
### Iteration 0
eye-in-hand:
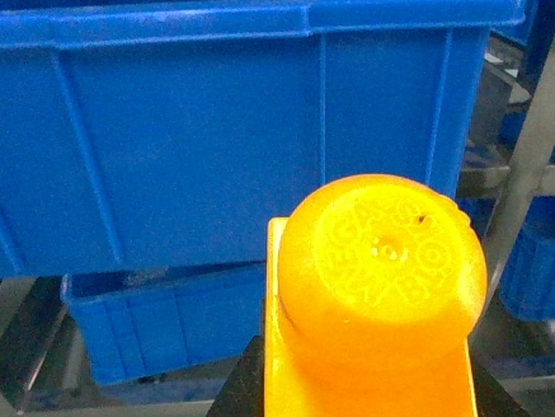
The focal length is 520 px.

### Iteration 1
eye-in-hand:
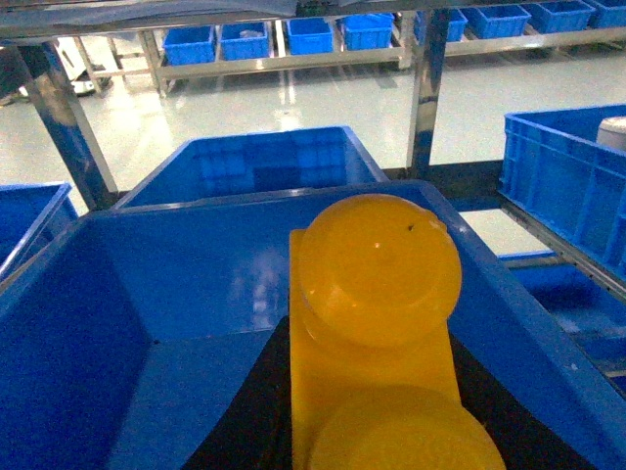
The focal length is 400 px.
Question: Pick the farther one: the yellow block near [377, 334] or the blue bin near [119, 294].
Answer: blue bin

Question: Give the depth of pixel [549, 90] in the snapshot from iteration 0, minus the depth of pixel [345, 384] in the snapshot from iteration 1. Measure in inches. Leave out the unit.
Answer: 14.5

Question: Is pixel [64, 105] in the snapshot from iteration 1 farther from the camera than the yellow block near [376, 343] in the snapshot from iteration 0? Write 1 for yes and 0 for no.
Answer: 1

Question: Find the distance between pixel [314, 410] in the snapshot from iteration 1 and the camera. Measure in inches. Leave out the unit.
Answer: 2.6

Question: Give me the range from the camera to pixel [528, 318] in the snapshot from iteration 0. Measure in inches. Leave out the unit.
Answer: 33.3

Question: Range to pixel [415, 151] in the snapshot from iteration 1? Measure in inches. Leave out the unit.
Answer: 31.6

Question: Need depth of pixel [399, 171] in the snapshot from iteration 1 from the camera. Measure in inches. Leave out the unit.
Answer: 32.5

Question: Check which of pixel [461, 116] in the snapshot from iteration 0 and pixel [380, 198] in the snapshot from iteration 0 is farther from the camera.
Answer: pixel [461, 116] in the snapshot from iteration 0

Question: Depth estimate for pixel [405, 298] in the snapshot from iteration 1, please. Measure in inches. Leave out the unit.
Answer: 2.4

